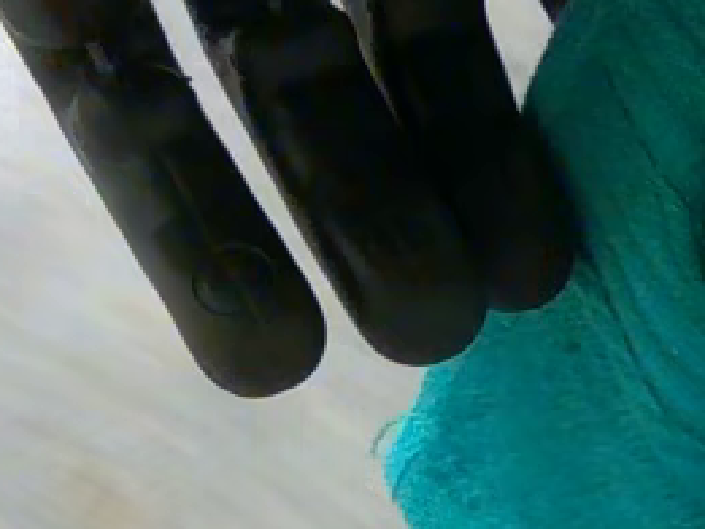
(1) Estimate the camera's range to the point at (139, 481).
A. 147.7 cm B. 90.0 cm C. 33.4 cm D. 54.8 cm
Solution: D. 54.8 cm
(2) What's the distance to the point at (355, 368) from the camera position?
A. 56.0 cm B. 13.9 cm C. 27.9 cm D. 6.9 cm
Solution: A. 56.0 cm
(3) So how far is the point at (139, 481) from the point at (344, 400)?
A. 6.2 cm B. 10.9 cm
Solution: B. 10.9 cm
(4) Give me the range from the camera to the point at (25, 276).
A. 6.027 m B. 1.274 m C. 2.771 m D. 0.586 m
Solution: D. 0.586 m
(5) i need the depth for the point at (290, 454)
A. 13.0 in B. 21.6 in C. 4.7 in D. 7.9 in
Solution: B. 21.6 in
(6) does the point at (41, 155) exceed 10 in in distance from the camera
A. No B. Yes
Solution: B. Yes
